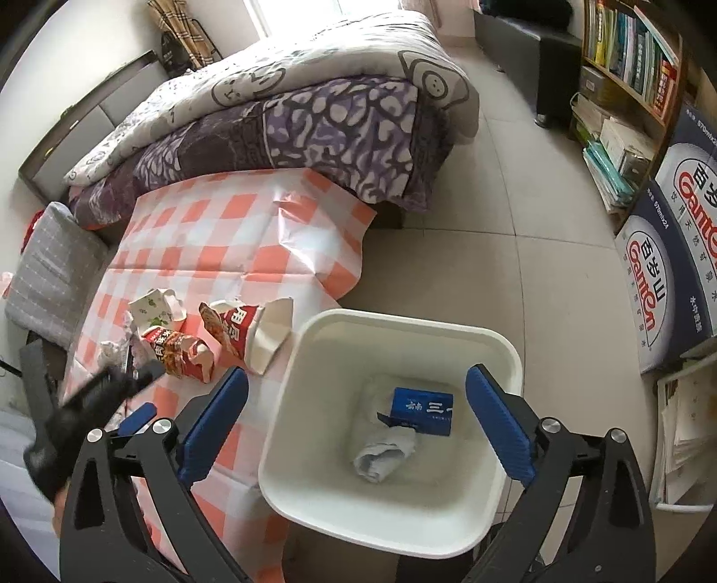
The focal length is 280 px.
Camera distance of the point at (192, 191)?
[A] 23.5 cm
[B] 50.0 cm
B
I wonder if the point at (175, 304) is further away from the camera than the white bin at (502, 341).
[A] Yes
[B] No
A
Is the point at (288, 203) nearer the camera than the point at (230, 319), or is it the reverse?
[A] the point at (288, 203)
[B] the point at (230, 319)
B
